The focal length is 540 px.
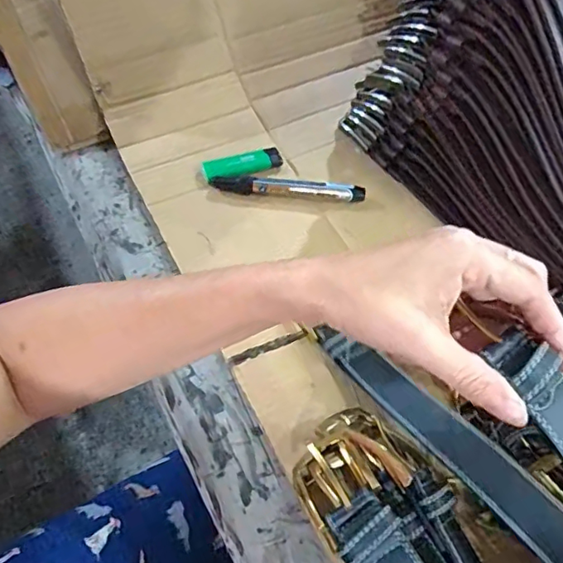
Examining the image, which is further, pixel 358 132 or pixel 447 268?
pixel 358 132

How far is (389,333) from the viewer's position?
27.0cm

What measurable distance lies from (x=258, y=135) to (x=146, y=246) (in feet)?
0.58

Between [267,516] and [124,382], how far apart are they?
0.436 ft

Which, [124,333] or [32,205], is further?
[32,205]

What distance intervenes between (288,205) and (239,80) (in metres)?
0.18

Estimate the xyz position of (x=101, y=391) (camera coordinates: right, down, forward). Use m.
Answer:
(-0.112, 0.068, 0.334)

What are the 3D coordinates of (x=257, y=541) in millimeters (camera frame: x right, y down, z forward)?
(-16, 172, 357)

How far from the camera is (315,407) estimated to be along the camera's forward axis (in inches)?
16.17

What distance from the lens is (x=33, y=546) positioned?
1.488 ft

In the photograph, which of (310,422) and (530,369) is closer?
(530,369)

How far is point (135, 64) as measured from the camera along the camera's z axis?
1.838 ft

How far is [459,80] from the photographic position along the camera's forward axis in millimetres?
456

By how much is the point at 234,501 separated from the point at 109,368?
0.13m

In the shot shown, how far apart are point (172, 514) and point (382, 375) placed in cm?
23.6

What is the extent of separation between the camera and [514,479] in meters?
0.34

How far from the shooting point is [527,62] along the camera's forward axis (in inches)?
16.82

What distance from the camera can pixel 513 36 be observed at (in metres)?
0.42

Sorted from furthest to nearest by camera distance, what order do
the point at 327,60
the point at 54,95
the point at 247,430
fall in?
the point at 327,60
the point at 54,95
the point at 247,430

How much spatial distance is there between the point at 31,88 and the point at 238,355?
0.37 m

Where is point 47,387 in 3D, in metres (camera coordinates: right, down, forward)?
(-0.141, 0.064, 0.323)

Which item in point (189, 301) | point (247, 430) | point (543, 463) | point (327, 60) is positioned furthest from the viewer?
point (327, 60)

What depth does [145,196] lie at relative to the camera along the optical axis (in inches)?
20.67
